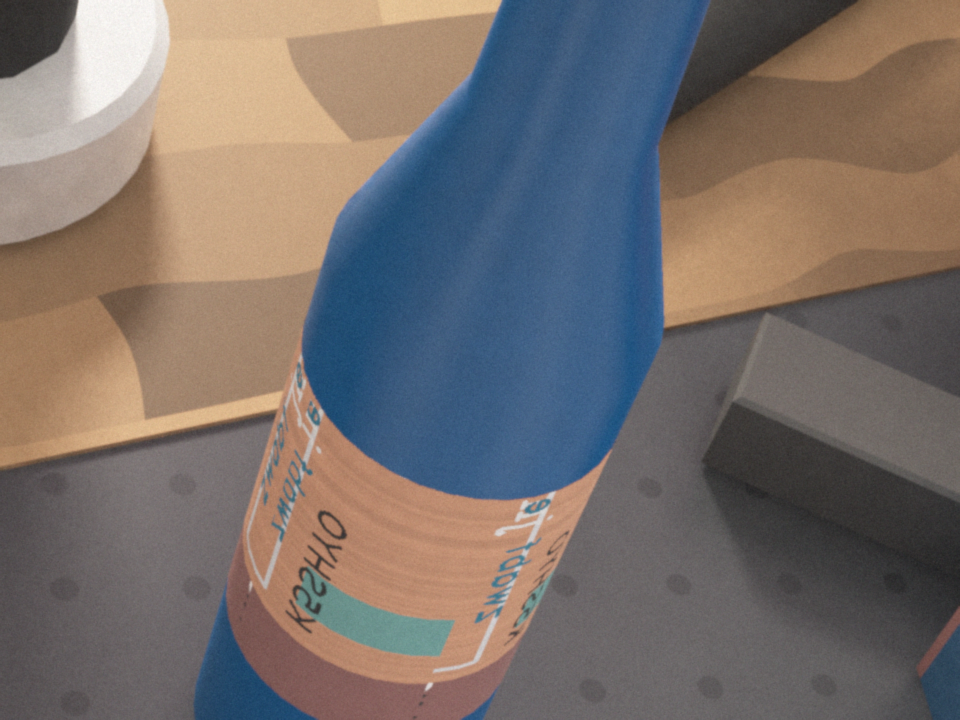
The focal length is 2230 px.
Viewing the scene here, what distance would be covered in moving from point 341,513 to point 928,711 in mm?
195

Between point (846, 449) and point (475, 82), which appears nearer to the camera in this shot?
point (475, 82)

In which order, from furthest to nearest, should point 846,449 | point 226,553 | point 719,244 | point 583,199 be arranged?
point 719,244 > point 846,449 > point 226,553 > point 583,199

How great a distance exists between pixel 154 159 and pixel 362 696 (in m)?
0.204

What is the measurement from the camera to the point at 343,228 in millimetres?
377

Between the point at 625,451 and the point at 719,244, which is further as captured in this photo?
the point at 719,244

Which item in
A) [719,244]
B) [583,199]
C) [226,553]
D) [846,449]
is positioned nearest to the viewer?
[583,199]

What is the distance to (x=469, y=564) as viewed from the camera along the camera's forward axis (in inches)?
15.55

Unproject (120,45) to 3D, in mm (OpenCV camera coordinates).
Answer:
(-89, -78, 554)

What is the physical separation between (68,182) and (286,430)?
16.1 centimetres

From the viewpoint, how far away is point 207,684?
0.461m

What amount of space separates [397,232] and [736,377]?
0.730ft

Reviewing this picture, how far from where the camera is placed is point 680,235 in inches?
24.20

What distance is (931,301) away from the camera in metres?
0.626

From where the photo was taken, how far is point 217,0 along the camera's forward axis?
0.630 metres

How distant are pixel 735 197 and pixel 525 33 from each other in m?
0.305

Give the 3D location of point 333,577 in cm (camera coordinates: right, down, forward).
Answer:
(-2.7, 3.9, 40.4)

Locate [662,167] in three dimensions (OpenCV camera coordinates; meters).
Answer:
(0.052, -0.055, 0.632)

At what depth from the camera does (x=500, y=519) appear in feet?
1.267

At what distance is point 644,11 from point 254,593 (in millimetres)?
156

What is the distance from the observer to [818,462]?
54.6 centimetres

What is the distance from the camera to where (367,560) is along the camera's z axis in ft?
1.302
